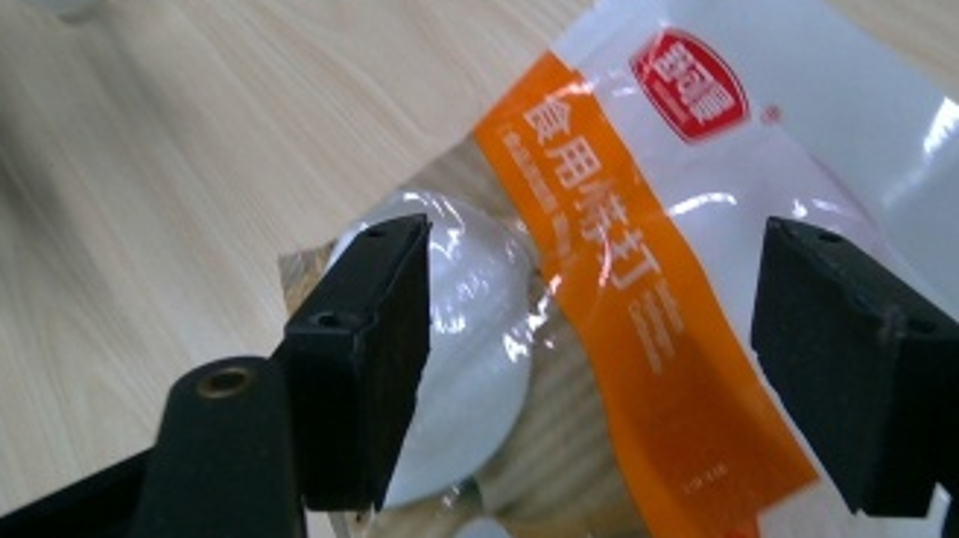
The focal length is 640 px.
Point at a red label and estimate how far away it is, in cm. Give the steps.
Location: (688, 83)
Endpoints: (661, 109), (720, 62)
Span in pixels = √((720 - 661)² + (109 - 62)²) = 75 px
True span ≈ 2.0 cm
Distance = focal length · true span / span in pixels = 640 · 2.0 / 75 = 17.1 cm
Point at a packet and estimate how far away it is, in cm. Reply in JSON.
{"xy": [714, 112], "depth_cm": 16.5}
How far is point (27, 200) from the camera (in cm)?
28.4
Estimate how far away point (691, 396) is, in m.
0.14
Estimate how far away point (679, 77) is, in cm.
17.8
